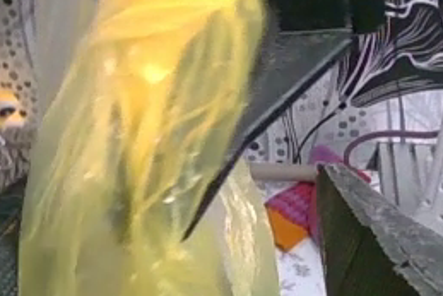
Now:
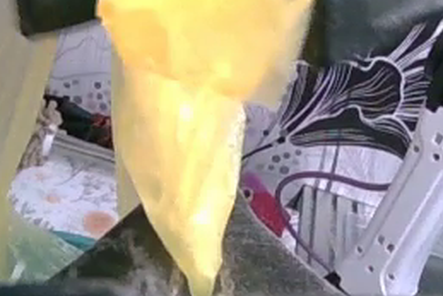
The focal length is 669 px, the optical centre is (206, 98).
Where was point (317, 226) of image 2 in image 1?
[399, 180]
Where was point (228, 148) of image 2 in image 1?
moved
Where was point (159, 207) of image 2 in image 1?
moved
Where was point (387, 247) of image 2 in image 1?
out of view
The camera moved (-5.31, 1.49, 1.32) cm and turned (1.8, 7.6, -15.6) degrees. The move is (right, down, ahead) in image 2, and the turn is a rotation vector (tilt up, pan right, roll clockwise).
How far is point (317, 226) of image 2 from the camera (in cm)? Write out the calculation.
In image 1: (399, 180)
Lens distortion: small
Without the rotation = (399, 180) rotated by (-1.8, -7.6, 15.6) degrees = (277, 235)
Disparity in x = 277 − 317 = -40 px
Pixels from centre = 277 − 206 = 71 px
Depth = (focal length × move right − pixels from centre × move ahead) ÷ disparity = (669 × (-5.31) − 71 × 1.32) ÷ (-40) = (-3552.39 − 93.72) ÷ (-40) = -3646.11 ÷ (-40) = 91.2 cm
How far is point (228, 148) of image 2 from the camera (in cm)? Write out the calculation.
In image 1: it moved, so can't triangulate
Depth by eye ≈ 8.9 cm
